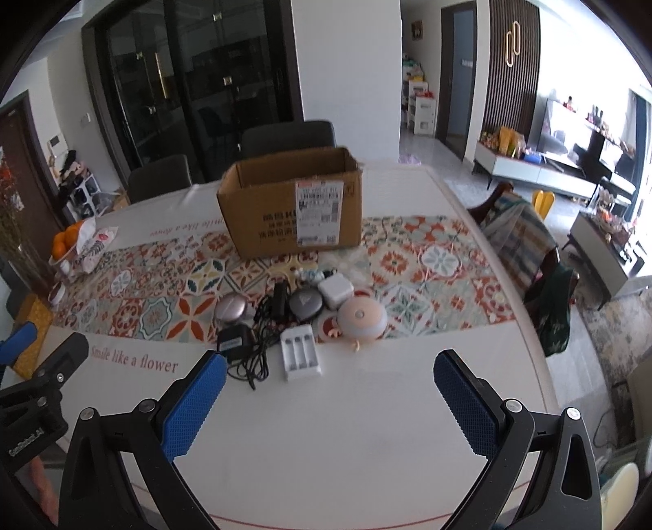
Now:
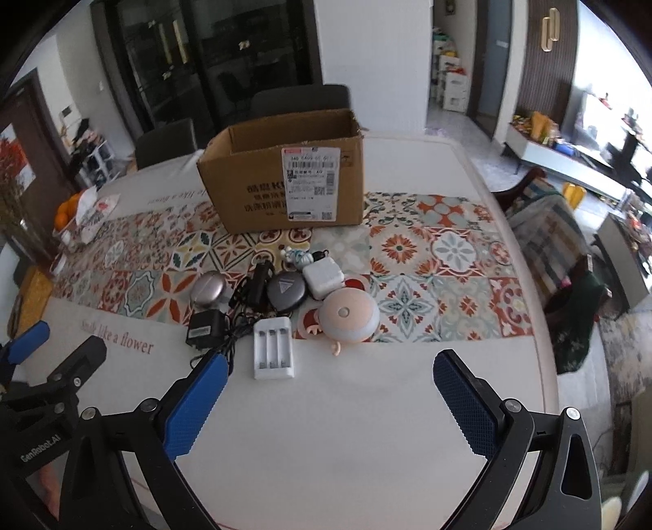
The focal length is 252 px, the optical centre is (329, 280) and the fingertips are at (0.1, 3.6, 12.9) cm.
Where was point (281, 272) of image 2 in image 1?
[296, 289]
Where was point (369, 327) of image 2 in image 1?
[381, 325]
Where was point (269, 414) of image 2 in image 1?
[304, 408]
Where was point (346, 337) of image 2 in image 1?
[365, 334]
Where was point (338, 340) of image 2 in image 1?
[357, 338]
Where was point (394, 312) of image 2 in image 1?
[398, 314]
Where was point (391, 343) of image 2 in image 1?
[399, 338]
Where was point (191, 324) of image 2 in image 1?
[219, 339]
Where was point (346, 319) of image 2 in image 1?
[362, 320]
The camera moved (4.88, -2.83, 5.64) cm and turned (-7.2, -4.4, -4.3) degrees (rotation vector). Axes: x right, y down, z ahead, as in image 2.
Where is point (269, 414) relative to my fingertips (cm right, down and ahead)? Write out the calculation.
In image 1: (304, 408)
Lens distortion: too large to triangulate
Estimated depth ≈ 25.5 cm
Right of the camera ≈ -6.9 cm
Down from the camera ≈ 15.3 cm
Offset = (right, down, depth) − fingertips = (-6.9, 15.3, 25.5) − (0.1, 3.6, 12.9) = (-7.0, 11.7, 12.6) cm
Is that point where the fingertips would close? no
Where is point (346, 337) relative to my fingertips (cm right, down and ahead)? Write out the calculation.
In image 1: (365, 334)
Lens distortion: small
Without the rotation = (365, 334) rotated by (7.2, 4.4, 4.3) degrees = (381, 305)
Parallax in x = 381 − 346 = 35 px
Pixels from centre = 381 − 329 = 52 px
Depth = (focal length × move right − pixels from centre × move ahead) ÷ parallax = (252 × 4.88 − 52 × 5.64) ÷ 35 = (1229.76 − 293.28) ÷ 35 = 936.48 ÷ 35 = 26.8 cm
Right of the camera = (x − centre x) × depth ÷ focal length = (346 − 329) × 26.8 ÷ 252 = 1.8 cm
Down from the camera = (y − centre y) × depth ÷ focal length = (337 − 280) × 26.8 ÷ 252 = 6.1 cm
Offset = (right, down, depth) − fingertips = (1.8, 6.1, 26.8) − (0.1, 3.6, 12.9) = (1.7, 2.5, 13.9) cm
Is that point where the fingertips would close? no
